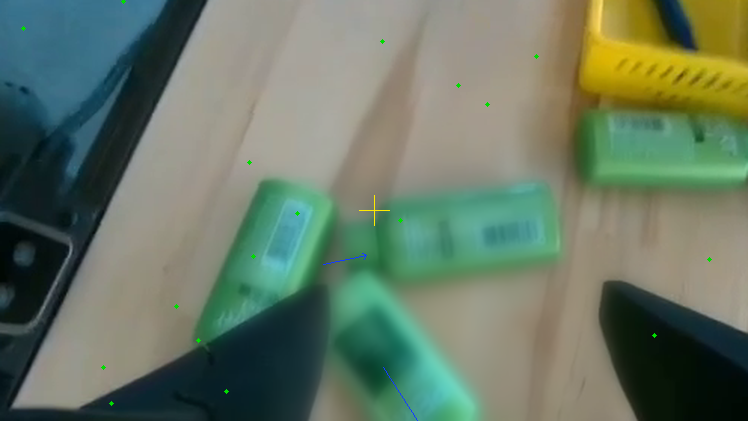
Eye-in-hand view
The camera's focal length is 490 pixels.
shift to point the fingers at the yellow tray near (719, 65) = right by 115 millimetres, up by 43 millimetres
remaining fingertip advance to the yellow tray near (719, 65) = 121 millimetres
